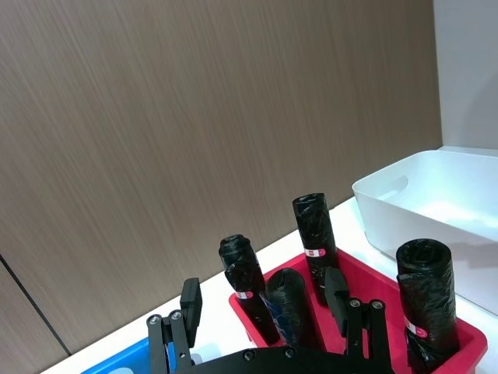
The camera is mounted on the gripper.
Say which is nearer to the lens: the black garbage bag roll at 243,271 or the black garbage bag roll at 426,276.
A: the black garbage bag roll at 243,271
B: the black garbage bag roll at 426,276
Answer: B
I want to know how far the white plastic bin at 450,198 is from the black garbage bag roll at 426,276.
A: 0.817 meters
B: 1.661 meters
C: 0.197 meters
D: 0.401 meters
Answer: D
